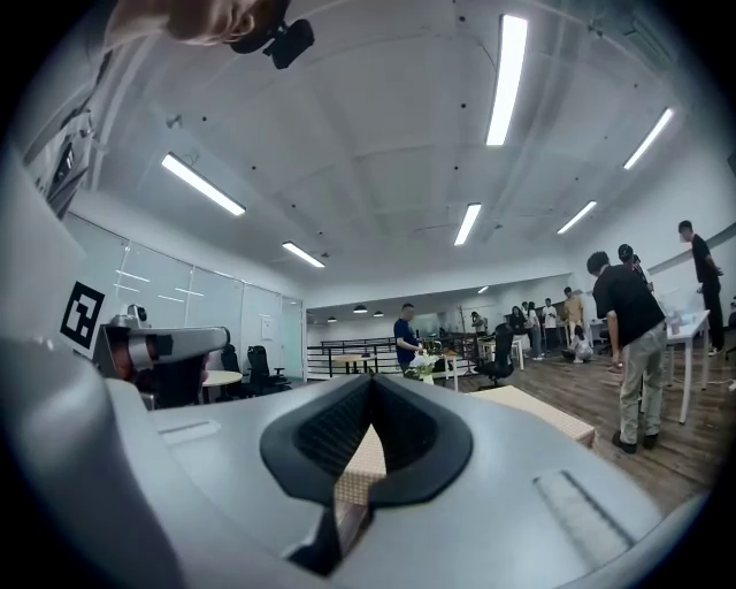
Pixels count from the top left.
Pixel [395, 262] nearer to the lens than pixel [444, 196]? Answer yes or no. -> No
Quick one: depth of pixel [252, 276]? In m, please. Tell me briefly. -> Somewhere near 3.41 m.
depth of pixel [337, 277]
In m, please. Answer in a sentence. -> The camera is 5.18 m from pixel [337, 277].
Quick one: depth of pixel [396, 232]? In m, please. Tell me briefly. -> Looks like 4.27 m.
What's the depth of pixel [225, 288] in this frame? In m, please. Tell me briefly. -> Estimated at 2.71 m.
What's the distance from my viewpoint to pixel [317, 199]? In m, please. Answer in a sentence. -> It's roughly 3.05 m from the lens.
